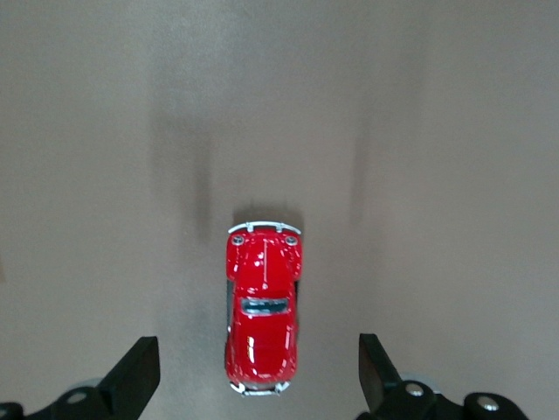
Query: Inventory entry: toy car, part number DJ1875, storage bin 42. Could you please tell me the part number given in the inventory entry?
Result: DJ1875
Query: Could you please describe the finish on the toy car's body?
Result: The toy car's body has a smooth, glossy finish with bright reflections.
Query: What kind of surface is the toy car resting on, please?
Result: A plain, smooth greyish surface
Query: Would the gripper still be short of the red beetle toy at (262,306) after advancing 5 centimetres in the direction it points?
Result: no
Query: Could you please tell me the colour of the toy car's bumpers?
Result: The bumpers are a silvery white.
